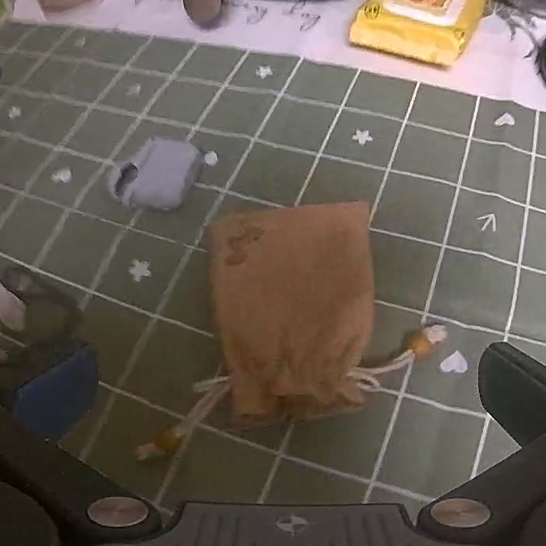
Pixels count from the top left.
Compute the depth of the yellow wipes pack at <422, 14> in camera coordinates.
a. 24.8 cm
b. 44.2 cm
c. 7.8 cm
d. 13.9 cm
b
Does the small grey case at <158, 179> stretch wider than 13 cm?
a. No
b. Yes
a
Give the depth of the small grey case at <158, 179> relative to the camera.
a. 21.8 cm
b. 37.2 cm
b
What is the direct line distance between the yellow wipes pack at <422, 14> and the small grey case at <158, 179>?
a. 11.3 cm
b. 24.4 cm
b
